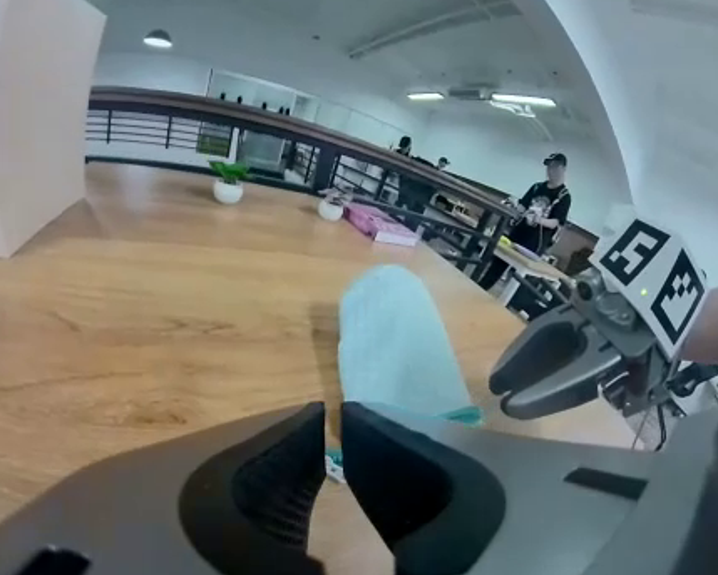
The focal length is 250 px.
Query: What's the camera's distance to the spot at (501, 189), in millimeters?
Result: approx. 4379mm
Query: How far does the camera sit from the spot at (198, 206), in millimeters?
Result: approx. 418mm
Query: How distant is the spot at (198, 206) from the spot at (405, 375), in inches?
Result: approx. 18.5in
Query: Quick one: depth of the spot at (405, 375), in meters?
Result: approx. 0.205m
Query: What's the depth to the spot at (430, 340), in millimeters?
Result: approx. 227mm
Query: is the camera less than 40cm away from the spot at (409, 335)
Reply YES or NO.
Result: YES
